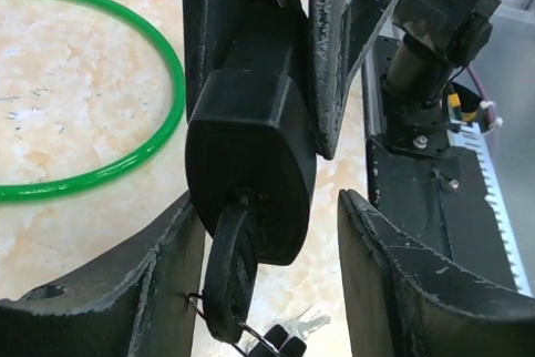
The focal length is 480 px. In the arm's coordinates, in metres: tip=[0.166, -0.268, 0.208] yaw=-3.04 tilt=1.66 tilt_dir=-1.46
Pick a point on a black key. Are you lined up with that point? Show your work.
Black key: at (228, 279)
Spot straight below the gripper: (270, 200)
Gap right in the image ≈ -0.013 m
Gap up in the image ≈ -0.042 m
Image right, in the arm's axes = (cos(yaw), sin(yaw)) = (cos(-3.04), sin(-3.04)) = (-0.995, -0.101)
Image up, in the arm's axes = (-sin(yaw), cos(yaw)) = (0.101, -0.995)
Move = gap right * image right + gap up * image up = -0.013 * (-0.995, -0.101) + (-0.042) * (0.101, -0.995) = (0.009, 0.043) m
New position = tip + move = (0.166, -0.268) + (0.009, 0.043) = (0.175, -0.225) m
Distance to move = sqrt(0.009^2 + 0.043^2) = 0.044 m
Lined up (within 0.02 m)? 0.044 >= 0.02, so no
